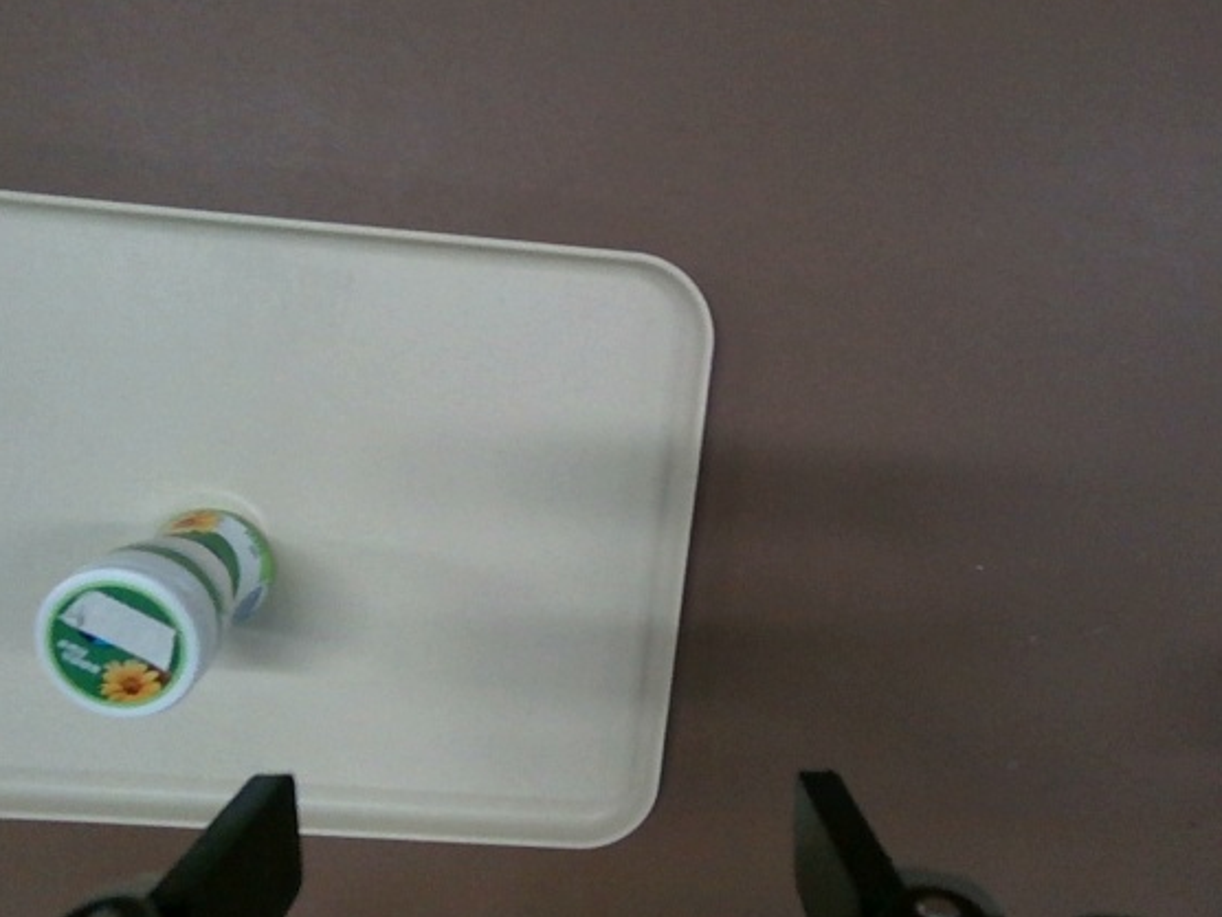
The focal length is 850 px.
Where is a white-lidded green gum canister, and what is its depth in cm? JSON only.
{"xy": [132, 627], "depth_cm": 28.0}
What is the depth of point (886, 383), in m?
0.363
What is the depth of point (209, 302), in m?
0.338
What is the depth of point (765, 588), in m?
0.382
